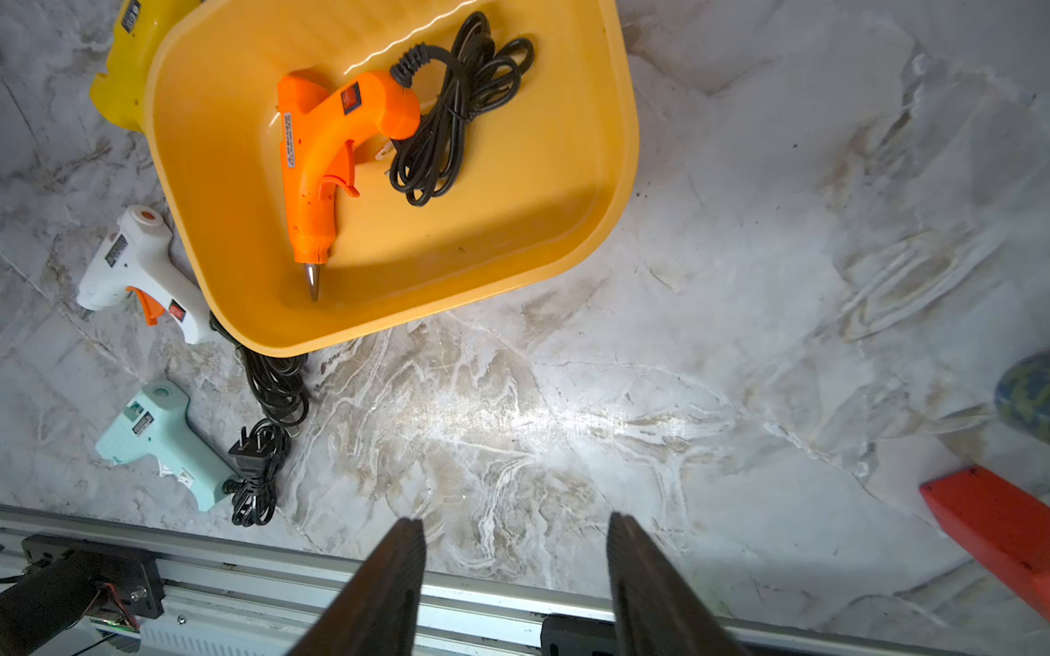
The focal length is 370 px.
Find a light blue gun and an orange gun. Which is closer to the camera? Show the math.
Light blue gun: pixel (147, 429), depth ≈ 30.9 cm
Orange gun: pixel (373, 105), depth ≈ 17.9 cm
Compare the depths: 17.9 < 30.9
Closer to the camera: orange gun
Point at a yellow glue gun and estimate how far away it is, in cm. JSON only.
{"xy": [140, 37], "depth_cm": 23.4}
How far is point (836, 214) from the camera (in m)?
0.184
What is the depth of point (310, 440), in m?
0.298
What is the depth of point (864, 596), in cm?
21.5
